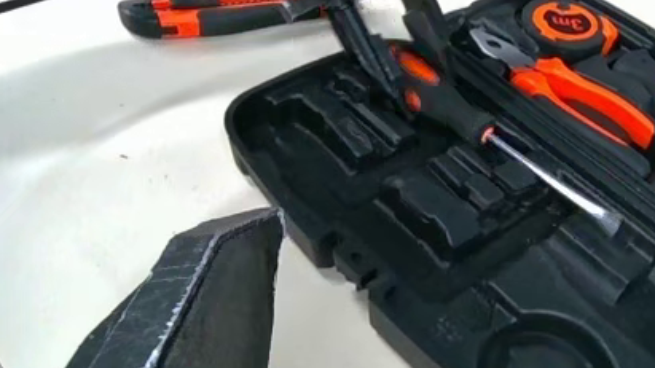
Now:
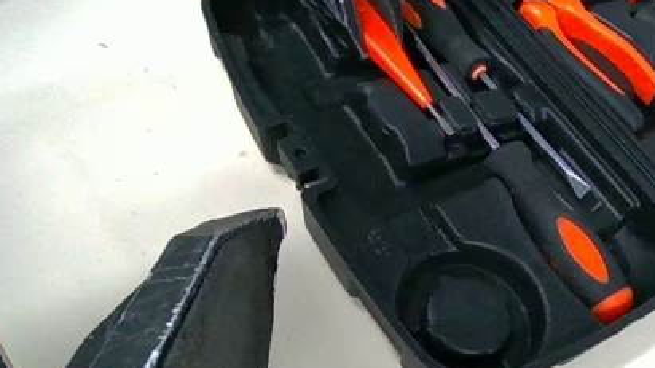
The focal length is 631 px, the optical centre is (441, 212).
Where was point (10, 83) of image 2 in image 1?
[41, 199]
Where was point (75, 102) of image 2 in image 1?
[103, 211]
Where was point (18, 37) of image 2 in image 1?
[45, 155]
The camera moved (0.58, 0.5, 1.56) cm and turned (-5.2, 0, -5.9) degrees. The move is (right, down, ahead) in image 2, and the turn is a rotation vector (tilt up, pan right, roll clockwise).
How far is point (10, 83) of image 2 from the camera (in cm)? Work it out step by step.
In image 1: (41, 199)
Lens distortion: too large to triangulate
Depth ≈ 27.4 cm
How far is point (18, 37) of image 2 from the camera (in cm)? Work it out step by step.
In image 1: (45, 155)
Lens distortion: too large to triangulate
Depth ≈ 29.1 cm
